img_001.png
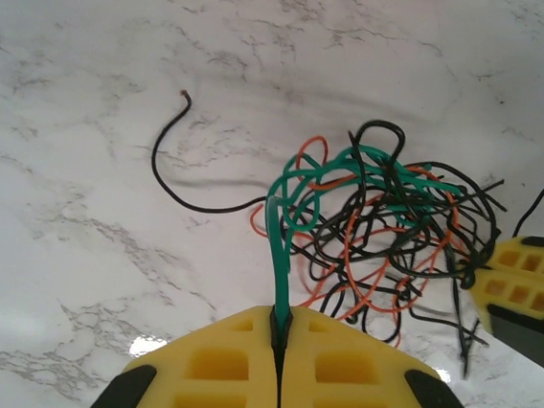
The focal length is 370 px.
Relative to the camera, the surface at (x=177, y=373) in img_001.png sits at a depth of 6cm.
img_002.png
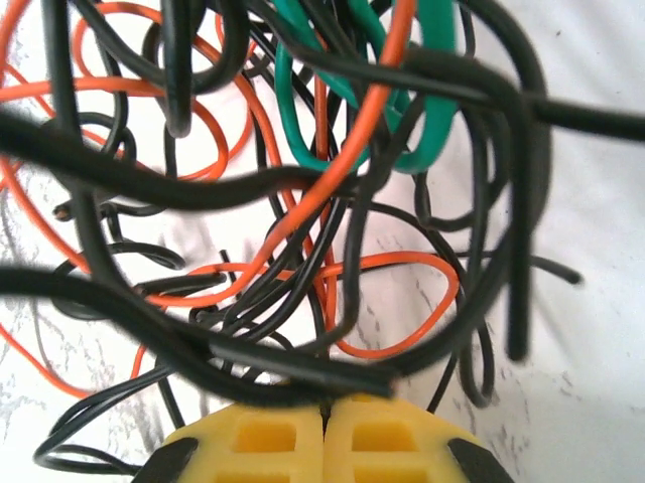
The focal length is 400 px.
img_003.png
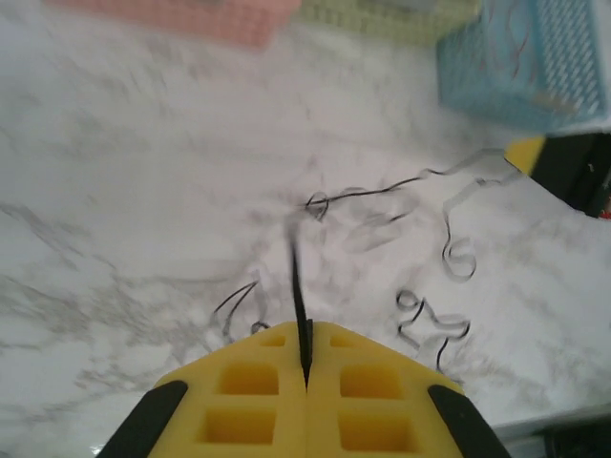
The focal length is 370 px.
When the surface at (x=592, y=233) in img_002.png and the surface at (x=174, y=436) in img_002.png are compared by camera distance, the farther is the surface at (x=592, y=233) in img_002.png.
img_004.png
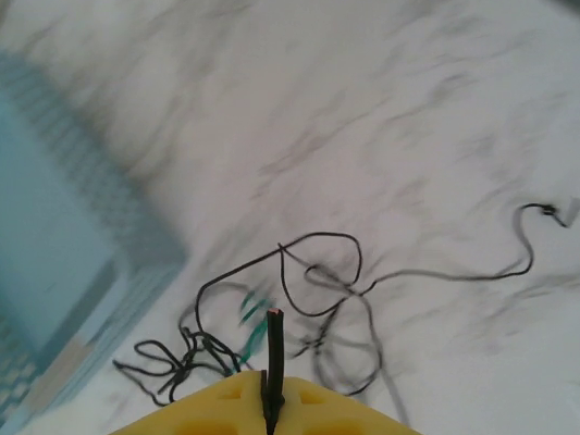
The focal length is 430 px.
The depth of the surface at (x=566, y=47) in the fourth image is 24cm.
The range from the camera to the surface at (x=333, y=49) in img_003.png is 42cm.
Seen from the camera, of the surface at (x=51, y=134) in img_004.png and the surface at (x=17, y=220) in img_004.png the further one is the surface at (x=17, y=220) in img_004.png.
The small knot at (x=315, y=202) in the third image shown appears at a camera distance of 37cm.
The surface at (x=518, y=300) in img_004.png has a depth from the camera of 25cm.
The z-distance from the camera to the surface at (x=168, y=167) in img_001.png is 23cm.
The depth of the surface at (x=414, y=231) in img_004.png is 27cm.
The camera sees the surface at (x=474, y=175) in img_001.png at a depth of 25cm.
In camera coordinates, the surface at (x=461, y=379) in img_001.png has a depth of 26cm.
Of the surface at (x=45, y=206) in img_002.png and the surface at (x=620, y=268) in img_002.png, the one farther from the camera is the surface at (x=45, y=206) in img_002.png.
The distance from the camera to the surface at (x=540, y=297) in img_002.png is 9cm.
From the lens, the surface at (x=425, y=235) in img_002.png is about 10cm away.
